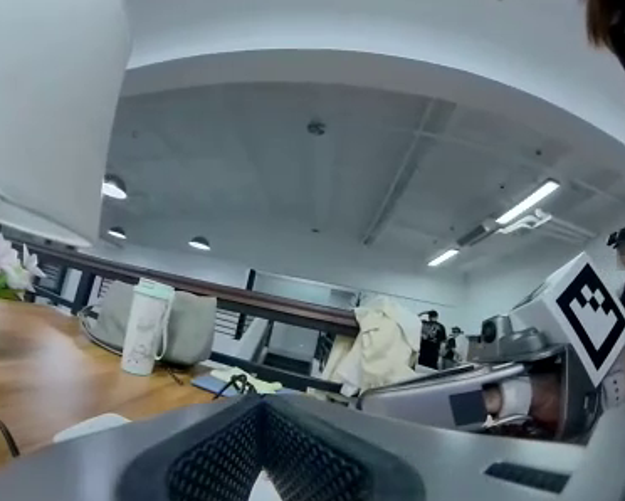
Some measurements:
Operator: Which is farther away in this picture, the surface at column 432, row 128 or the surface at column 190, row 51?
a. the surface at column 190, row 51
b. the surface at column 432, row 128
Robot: b
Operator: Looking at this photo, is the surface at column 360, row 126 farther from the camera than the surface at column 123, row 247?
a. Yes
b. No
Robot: b
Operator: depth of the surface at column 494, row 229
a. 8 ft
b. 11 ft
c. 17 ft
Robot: b
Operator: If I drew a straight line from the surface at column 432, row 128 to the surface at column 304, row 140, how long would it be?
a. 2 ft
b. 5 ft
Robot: b
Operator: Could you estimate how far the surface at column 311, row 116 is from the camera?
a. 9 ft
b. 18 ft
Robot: a
